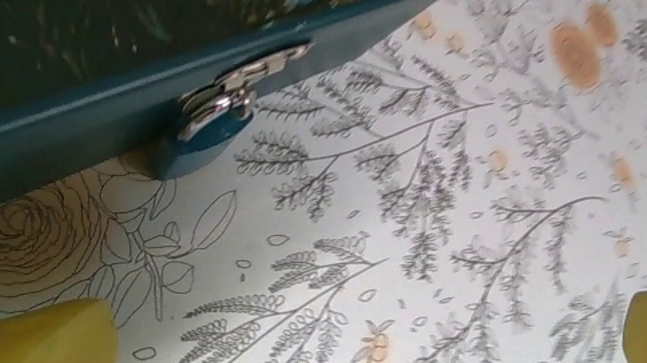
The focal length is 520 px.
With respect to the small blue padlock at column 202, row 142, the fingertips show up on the right side of the frame.
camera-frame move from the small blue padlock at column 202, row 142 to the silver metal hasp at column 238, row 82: 1.4 cm right, 1.3 cm up and 2.3 cm back
